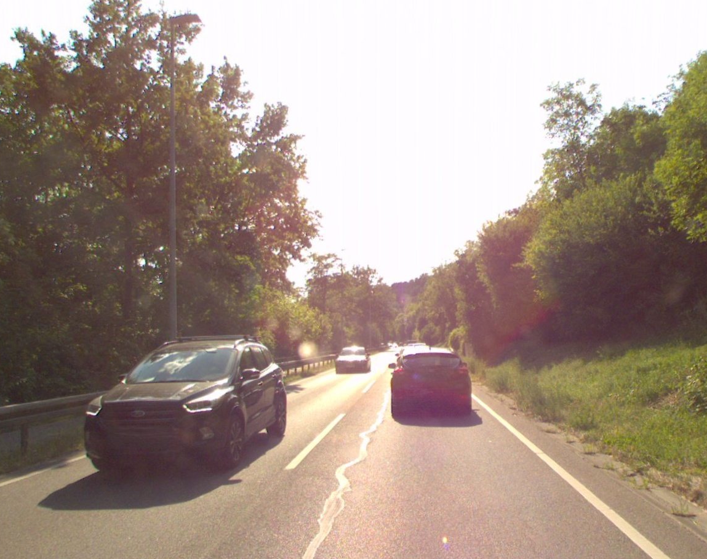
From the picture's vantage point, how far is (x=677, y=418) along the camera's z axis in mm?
8419

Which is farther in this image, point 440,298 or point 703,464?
point 440,298

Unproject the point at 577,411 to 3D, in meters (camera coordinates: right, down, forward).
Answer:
(3.97, 2.28, 9.99)

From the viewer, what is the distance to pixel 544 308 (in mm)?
25411

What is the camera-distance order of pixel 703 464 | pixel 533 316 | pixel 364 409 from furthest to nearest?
pixel 533 316 → pixel 364 409 → pixel 703 464

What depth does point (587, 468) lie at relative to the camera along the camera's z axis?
6.66 meters

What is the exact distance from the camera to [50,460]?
29.0 feet

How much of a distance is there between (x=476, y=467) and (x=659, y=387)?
621 cm

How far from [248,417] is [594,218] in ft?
50.7

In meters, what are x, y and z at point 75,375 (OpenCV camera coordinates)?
(-7.44, 2.63, 16.84)

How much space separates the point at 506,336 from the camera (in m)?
39.4

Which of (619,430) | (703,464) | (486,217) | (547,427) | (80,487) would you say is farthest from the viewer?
(486,217)

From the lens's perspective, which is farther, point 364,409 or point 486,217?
point 486,217

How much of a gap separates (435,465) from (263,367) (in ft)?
15.9

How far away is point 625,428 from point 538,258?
1548 cm

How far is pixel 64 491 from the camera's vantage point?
6.83 m

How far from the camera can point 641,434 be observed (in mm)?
7620

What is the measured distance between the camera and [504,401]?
1510cm

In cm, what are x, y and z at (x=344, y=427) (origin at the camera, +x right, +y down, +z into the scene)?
(-13, 272, 1091)

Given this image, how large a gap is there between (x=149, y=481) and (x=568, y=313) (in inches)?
858

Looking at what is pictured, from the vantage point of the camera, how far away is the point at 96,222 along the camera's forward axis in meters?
21.8

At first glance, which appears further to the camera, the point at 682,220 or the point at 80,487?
the point at 682,220

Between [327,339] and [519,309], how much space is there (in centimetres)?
3499
